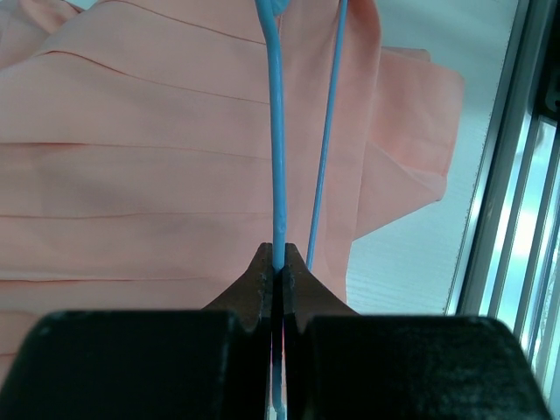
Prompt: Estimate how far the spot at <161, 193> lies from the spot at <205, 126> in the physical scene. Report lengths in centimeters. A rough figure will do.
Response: approximately 6 cm

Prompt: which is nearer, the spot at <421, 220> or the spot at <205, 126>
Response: the spot at <205, 126>

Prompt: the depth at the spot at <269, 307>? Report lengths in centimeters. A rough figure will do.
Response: approximately 8 cm

